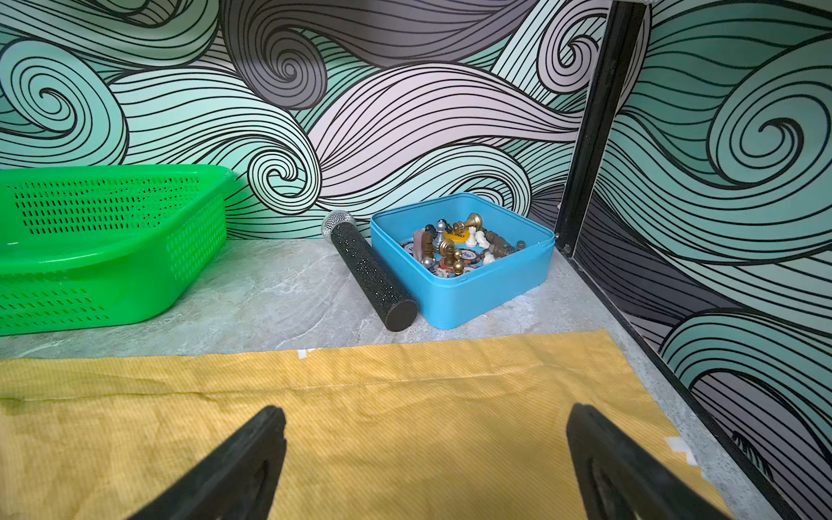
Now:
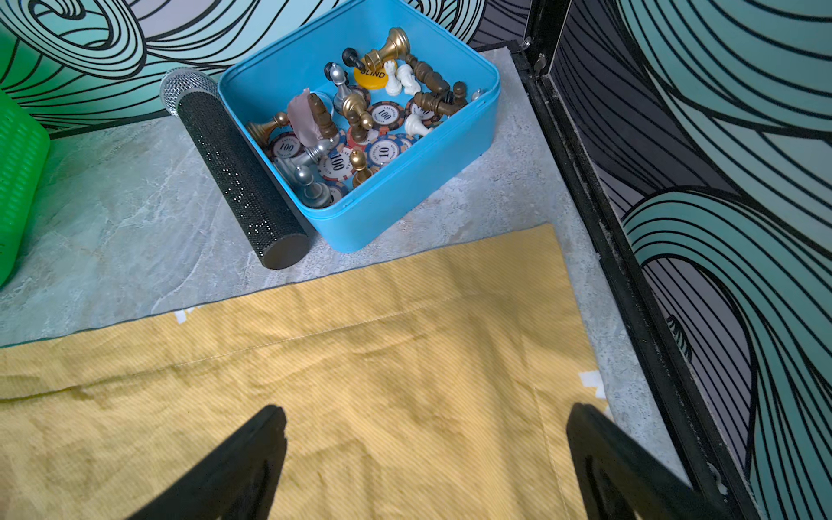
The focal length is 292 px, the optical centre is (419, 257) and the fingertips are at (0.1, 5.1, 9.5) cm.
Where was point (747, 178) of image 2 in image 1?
[742, 296]
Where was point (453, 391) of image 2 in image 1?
[550, 442]
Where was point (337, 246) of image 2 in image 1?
[437, 322]
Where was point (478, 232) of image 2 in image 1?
[547, 329]
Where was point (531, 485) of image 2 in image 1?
out of view
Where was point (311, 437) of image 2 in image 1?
[416, 465]
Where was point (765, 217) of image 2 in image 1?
[767, 318]
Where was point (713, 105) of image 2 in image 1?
[698, 256]
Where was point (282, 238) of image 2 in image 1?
[405, 301]
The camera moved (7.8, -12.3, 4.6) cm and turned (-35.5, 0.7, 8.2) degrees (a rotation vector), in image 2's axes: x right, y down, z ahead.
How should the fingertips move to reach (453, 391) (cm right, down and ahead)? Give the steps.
Match in image 1: (550, 442)
Lens distortion: small
Without the rotation = (550, 442) rotated by (35.5, -0.7, -8.2) degrees = (537, 225)
Disparity in y = 225 - 391 = -166 px
Pixels from centre = 225 - 257 = -32 px
Depth = (focal length · move down - pixels from centre · move ahead) / disparity = (292 · (-12.3) - (-32) · 4.6) / (-166) = (-3591.6 - (-147.2)) / (-166) = -3444.4 / (-166) = 20.7 cm
Right of the camera ≈ 2.4 cm
Down from the camera ≈ 8.9 cm
Offset = (right, down, depth) - fingertips = (2.4, 8.9, 20.7) - (0.1, 5.1, 9.5) = (2.3, 3.8, 11.2) cm
Between the fingers? no
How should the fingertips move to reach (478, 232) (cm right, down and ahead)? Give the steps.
Match in image 1: (547, 329)
Lens distortion: small, but non-square pixels can throw off triangulation
Estimated depth ≈ 24.6 cm
Right of the camera = (x - centre x) · depth / focal length = (478 - 419) · 24.6 / 292 = 5.0 cm
Down from the camera = (y - centre y) · depth / focal length = (232 - 257) · 24.6 / 292 = -2.1 cm
Offset = (right, down, depth) - fingertips = (5.0, -2.1, 24.6) - (0.1, 5.1, 9.5) = (4.9, -7.2, 15.1) cm
Between the fingers? no
